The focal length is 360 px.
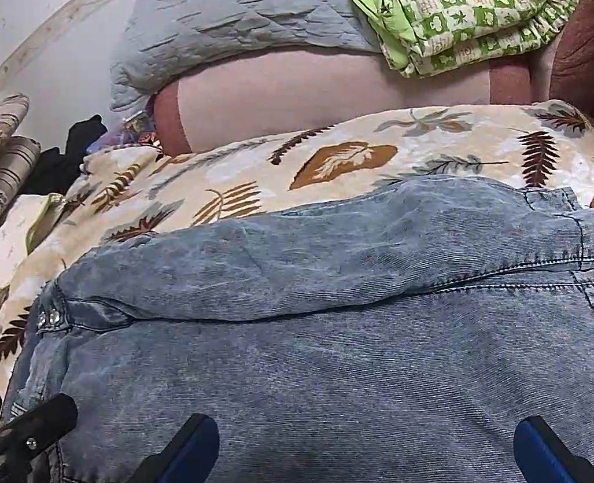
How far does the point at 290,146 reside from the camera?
586 millimetres

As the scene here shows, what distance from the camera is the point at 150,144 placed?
0.781m

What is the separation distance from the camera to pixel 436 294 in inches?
9.99

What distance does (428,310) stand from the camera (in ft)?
0.808

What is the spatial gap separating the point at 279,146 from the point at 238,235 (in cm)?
29.5

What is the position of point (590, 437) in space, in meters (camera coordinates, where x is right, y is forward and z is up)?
(0.168, 0.129, -0.108)

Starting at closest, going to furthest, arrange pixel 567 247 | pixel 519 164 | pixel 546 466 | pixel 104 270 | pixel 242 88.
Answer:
pixel 546 466
pixel 567 247
pixel 104 270
pixel 519 164
pixel 242 88

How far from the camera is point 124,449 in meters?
0.212

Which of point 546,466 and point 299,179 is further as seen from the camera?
point 299,179

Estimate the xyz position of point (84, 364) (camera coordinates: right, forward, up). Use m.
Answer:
(-0.214, 0.289, -0.104)

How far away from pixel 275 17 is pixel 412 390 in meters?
0.664

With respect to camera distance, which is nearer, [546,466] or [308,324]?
[546,466]

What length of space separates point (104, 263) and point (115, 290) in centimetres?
3.3

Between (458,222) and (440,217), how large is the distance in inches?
0.61

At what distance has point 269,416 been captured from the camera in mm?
214

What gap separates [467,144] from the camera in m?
0.455

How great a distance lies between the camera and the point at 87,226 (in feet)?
1.831

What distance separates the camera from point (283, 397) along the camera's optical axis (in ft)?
0.733

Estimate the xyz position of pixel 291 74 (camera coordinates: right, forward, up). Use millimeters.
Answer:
(-23, 648, 329)

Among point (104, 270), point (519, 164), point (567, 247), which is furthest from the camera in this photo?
point (519, 164)

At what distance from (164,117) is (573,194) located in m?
0.778

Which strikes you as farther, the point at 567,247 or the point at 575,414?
the point at 567,247
